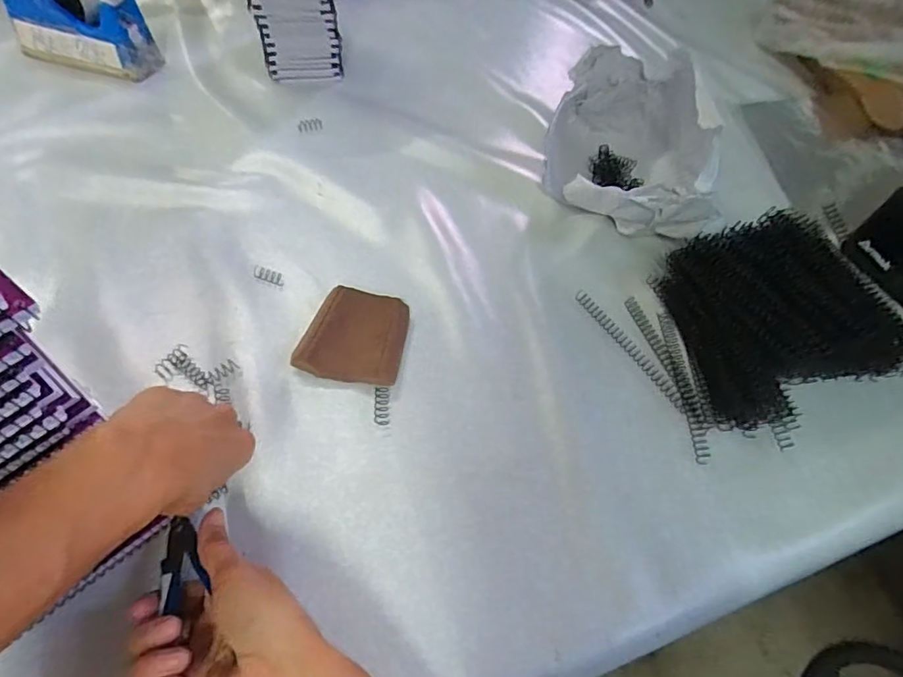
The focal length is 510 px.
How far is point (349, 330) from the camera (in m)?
0.448
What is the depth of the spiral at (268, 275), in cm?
49.7
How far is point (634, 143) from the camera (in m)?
0.485
